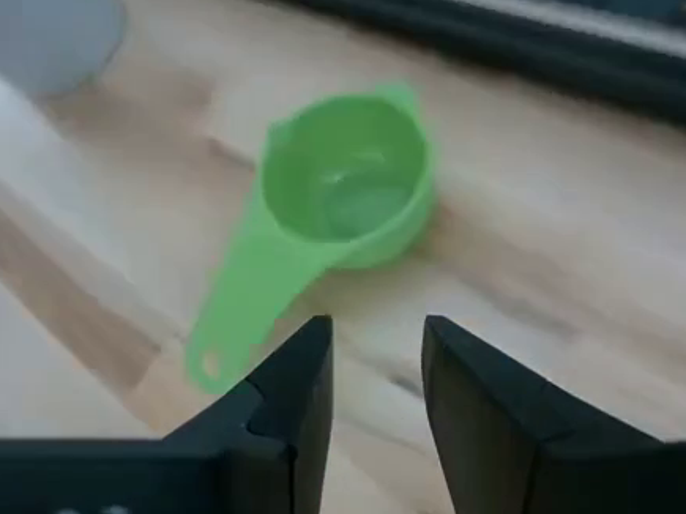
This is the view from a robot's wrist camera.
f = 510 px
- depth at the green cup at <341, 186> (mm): 235
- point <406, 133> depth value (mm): 209
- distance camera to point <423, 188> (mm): 188
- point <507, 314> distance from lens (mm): 202
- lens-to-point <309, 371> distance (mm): 78
